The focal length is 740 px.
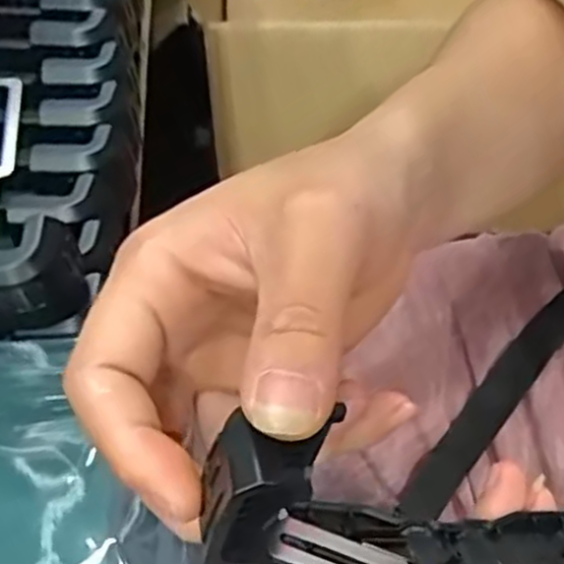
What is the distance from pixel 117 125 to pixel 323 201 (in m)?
0.164

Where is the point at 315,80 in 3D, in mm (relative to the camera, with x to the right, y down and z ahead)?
(34, -178, 722)

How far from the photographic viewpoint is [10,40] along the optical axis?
0.383 metres

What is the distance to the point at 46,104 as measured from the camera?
0.322m

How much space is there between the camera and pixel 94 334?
187 millimetres

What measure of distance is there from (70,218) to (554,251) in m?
0.304

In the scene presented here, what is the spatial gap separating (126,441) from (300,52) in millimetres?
597

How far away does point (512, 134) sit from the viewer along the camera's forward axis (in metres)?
0.311

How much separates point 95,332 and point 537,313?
313 mm

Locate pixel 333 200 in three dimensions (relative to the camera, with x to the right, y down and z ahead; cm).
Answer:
(1.3, -1.9, 18.4)

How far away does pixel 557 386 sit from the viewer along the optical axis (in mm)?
402

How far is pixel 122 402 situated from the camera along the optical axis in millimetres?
177

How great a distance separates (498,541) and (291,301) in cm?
9.5

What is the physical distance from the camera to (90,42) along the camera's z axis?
0.351 m

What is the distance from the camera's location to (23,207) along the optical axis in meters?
0.296

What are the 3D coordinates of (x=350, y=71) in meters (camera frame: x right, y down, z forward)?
(0.067, -0.188, 0.728)

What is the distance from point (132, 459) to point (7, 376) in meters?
0.110

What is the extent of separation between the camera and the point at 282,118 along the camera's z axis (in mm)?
716

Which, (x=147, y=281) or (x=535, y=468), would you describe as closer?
(x=147, y=281)
